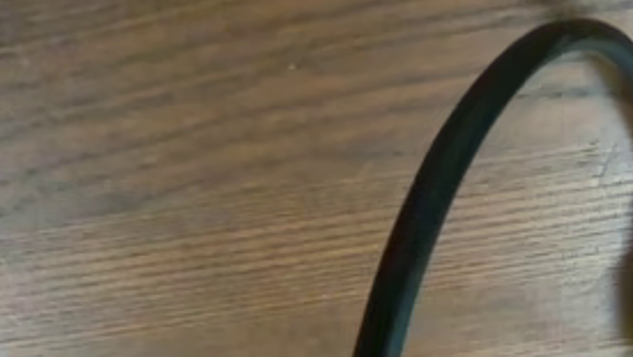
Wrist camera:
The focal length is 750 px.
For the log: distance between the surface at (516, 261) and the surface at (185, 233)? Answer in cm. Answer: I'd say 7.6 centimetres.
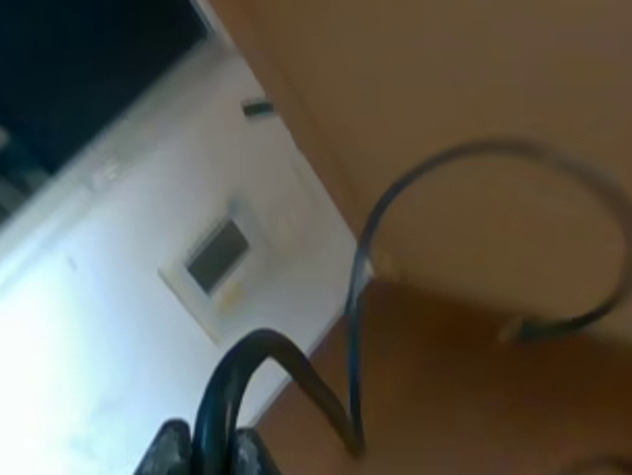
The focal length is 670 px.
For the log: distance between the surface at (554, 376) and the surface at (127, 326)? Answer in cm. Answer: I'd say 44.9 centimetres.
